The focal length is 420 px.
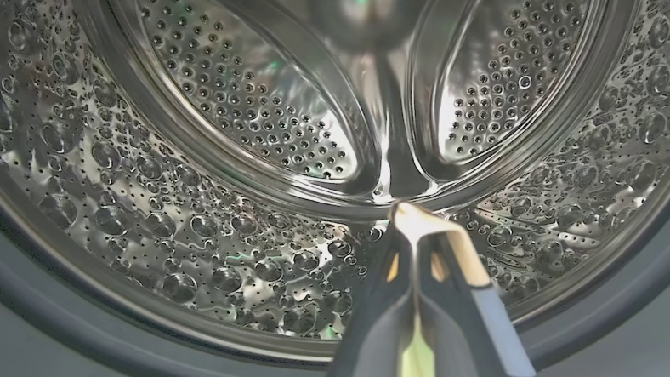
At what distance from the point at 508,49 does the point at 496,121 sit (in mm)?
85

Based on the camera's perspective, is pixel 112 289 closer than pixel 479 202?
Yes

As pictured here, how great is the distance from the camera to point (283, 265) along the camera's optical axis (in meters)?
0.45

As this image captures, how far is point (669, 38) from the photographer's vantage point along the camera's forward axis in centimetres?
29.2

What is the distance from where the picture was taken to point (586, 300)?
8.14 inches

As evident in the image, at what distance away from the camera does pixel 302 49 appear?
0.43 metres

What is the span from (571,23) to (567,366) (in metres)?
0.35

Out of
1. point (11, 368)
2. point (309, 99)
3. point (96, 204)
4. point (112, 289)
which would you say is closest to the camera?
point (11, 368)

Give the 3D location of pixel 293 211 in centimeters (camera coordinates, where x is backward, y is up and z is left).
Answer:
(-52.5, -2.7, 4.7)

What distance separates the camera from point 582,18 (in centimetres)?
38.4

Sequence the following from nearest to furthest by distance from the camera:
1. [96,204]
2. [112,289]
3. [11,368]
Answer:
[11,368], [112,289], [96,204]

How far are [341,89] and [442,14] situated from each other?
5.13 inches

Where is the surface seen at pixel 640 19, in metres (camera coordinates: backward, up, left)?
(-0.328, 0.153, -0.272)

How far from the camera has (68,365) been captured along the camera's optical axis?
18.6 cm

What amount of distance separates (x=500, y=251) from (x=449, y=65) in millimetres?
201

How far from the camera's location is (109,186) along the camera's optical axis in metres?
0.39

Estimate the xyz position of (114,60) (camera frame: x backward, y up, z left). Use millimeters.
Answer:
(-444, 126, 214)

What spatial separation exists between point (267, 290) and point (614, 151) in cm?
34.6

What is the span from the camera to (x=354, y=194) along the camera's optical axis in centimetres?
53.6

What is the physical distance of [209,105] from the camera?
497mm

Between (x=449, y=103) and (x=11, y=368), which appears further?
(x=449, y=103)

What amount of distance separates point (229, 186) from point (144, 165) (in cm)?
9.5
